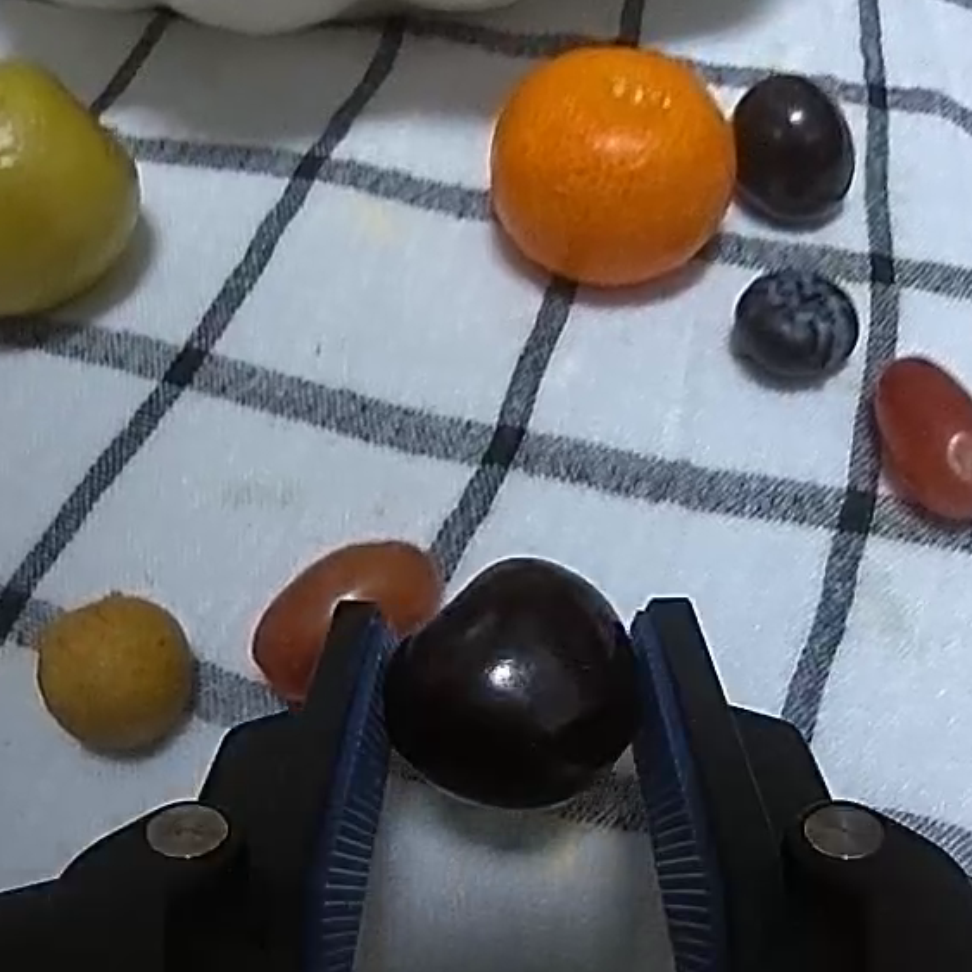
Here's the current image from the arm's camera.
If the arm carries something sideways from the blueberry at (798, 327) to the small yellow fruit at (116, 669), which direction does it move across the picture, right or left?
left
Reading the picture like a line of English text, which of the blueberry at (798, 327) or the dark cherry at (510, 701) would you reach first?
the dark cherry
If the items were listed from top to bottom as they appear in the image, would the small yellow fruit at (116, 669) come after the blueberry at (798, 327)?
yes
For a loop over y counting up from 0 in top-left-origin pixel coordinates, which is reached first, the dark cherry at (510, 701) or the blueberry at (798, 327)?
the blueberry
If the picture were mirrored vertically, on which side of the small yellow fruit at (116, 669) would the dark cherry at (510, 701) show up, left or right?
right
